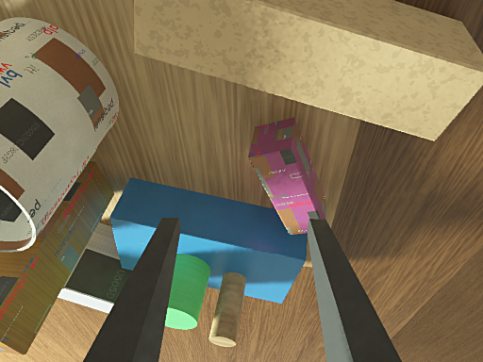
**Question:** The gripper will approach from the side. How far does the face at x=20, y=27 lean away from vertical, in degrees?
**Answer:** 0

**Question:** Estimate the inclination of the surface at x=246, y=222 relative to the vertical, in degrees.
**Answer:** 0

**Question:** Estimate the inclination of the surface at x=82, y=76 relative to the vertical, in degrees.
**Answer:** 0

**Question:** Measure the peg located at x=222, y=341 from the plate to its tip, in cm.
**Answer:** 4.5

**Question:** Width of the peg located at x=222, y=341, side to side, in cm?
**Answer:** 1.7

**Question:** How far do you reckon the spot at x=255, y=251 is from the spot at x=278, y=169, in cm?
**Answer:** 6.7

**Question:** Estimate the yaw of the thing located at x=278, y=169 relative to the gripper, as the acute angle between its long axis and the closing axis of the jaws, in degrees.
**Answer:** 66

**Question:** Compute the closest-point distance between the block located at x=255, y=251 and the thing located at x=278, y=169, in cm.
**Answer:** 1.0

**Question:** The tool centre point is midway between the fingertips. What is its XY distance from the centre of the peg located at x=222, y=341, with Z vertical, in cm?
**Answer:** 13.1

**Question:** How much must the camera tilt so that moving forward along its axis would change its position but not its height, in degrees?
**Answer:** 43

